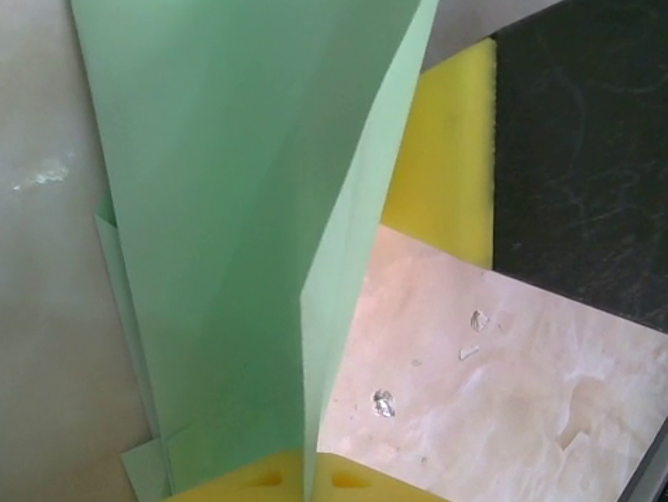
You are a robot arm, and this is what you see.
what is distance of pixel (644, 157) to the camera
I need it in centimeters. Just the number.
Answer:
7.6
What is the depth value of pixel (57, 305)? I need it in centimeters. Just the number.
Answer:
7.9
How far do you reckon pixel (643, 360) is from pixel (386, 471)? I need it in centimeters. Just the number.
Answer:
21.1
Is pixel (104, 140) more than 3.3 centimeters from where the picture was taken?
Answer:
yep
